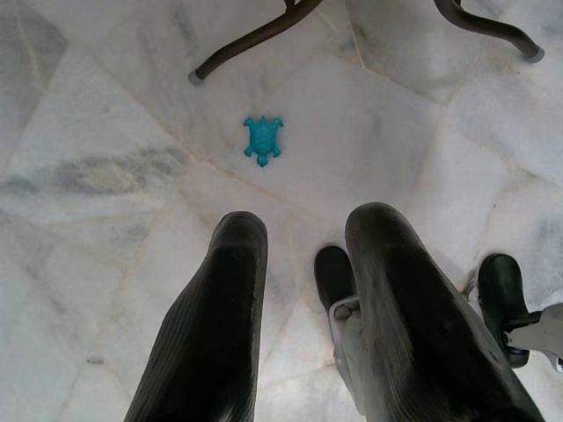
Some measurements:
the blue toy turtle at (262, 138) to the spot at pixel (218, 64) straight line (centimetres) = 14.5
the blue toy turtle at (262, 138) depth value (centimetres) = 65.8
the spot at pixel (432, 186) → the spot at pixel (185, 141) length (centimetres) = 46.0
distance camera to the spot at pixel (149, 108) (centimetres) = 68.3
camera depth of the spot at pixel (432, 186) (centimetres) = 65.5
